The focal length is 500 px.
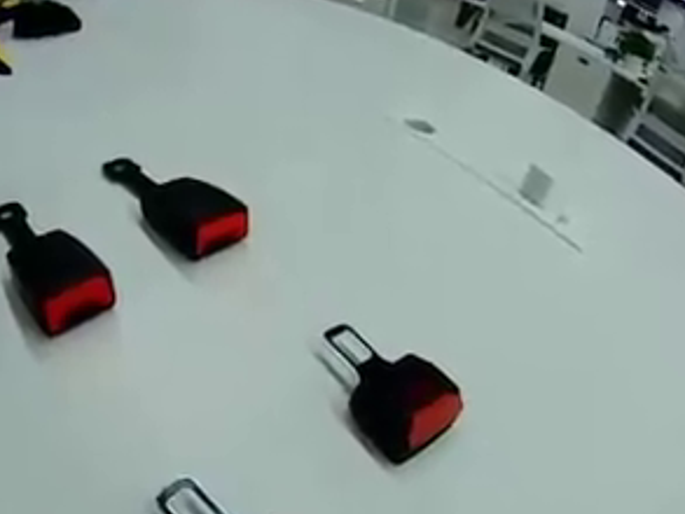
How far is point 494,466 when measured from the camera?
0.269 m

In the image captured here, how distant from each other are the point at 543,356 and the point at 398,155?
1.044 feet

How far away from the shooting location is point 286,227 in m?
0.409

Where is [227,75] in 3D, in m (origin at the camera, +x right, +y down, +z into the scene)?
(-0.156, -0.271, 0.684)

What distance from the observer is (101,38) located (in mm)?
788

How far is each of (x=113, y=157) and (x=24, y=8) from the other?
636mm

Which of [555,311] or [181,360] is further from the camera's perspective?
[555,311]

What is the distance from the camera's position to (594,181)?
775 mm

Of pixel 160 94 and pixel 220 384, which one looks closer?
pixel 220 384

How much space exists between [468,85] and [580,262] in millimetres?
560

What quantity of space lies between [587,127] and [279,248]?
37.73 inches

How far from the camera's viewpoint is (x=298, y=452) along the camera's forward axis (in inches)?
9.62

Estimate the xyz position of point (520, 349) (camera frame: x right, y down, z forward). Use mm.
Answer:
(138, 65, 362)

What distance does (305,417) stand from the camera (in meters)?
0.264

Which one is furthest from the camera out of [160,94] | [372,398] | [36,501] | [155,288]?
[160,94]

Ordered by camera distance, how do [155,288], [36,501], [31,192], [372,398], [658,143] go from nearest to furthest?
[36,501] → [372,398] → [155,288] → [31,192] → [658,143]

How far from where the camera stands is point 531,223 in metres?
0.555

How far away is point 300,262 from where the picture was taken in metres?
0.374

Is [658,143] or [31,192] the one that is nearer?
[31,192]

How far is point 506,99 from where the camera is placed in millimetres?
963

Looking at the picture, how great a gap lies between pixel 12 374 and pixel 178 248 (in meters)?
0.150

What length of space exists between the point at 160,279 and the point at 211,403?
10.9cm

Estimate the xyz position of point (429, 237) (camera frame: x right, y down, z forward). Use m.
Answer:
(0.080, -0.020, 0.455)
